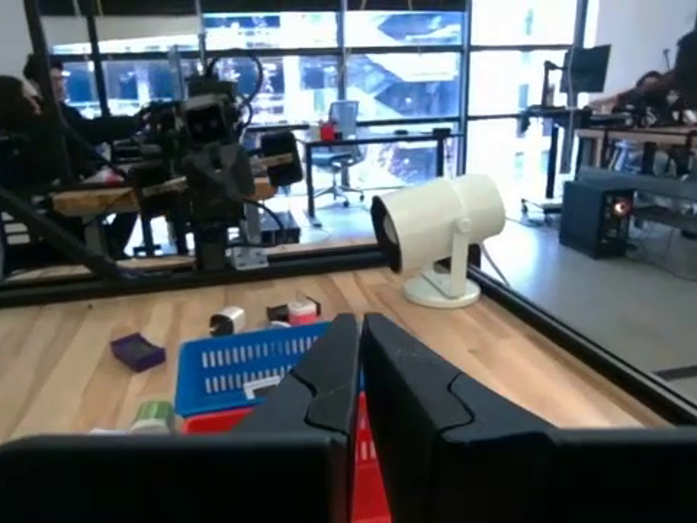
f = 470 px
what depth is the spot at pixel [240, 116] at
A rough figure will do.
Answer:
It's roughly 0.5m from the lens.
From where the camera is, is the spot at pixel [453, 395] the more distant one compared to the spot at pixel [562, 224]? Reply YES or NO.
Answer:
NO.
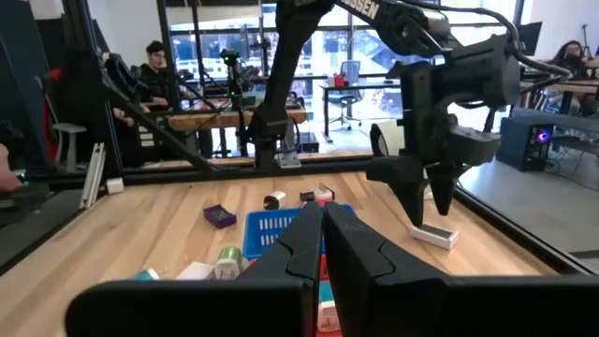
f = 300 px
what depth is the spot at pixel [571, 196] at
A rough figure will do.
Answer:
It's roughly 2.4m from the lens.
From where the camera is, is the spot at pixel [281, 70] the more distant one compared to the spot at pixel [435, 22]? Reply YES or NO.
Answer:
YES.
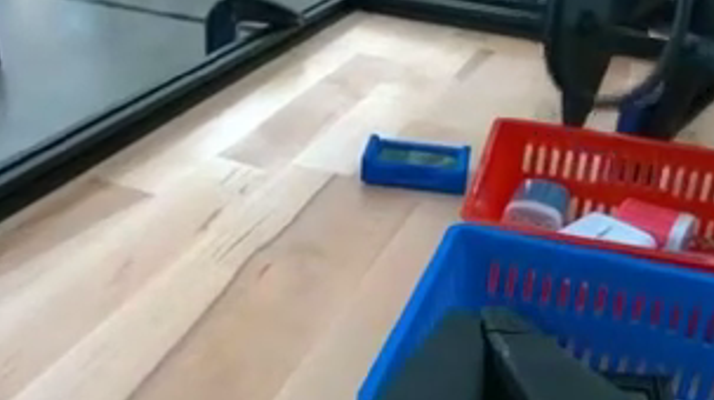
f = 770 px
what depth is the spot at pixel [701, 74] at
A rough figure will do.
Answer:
It's roughly 0.4m from the lens.
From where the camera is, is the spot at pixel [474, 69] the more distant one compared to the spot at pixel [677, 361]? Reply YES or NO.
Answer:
YES.
